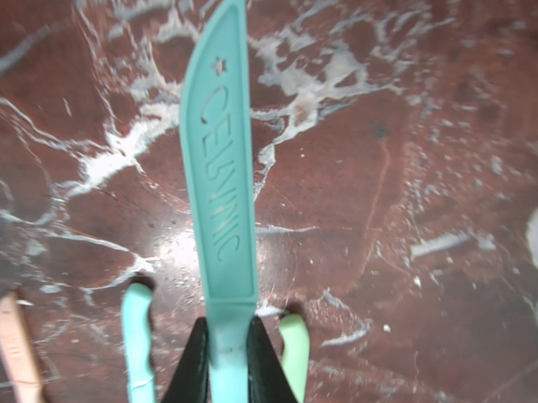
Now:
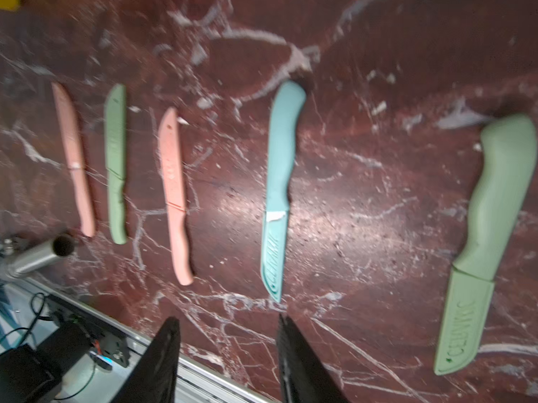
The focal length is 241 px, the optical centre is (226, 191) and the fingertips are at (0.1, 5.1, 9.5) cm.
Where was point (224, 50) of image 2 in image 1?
[64, 248]
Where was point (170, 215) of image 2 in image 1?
[21, 391]
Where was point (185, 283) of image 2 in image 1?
out of view
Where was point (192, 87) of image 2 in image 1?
[31, 275]
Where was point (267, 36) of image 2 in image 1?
[109, 243]
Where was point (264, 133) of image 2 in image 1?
[119, 316]
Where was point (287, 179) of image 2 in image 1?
[147, 352]
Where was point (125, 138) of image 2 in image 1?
out of view
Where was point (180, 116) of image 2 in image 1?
[20, 298]
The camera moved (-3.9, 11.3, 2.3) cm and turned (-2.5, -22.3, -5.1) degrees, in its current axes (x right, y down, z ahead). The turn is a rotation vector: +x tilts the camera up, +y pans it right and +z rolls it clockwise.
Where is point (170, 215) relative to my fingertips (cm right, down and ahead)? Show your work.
Same point in image 1: (21, 391)
Lens distortion: small, but non-square pixels can throw off triangulation
Estimated depth ≈ 23.6 cm
Right of the camera ≈ -5.4 cm
Down from the camera ≈ 2.2 cm
From the fingertips = (right, down, depth) - fingertips = (-5.4, 2.2, 23.6) - (0.1, 5.1, 9.5) = (-5.5, -2.9, 14.1) cm
If I closed now, would that point be between the fingertips? no
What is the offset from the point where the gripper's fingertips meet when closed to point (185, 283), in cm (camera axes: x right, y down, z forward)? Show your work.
Same point in image 1: out of view, so can't triangulate
Estimated depth ≈ 25.8 cm
Right of the camera ≈ -4.4 cm
Down from the camera ≈ 9.2 cm
From the fingertips = (right, down, depth) - fingertips = (-4.4, 9.2, 25.8) - (0.1, 5.1, 9.5) = (-4.5, 4.1, 16.3) cm
If I closed now, would that point be between the fingertips? no
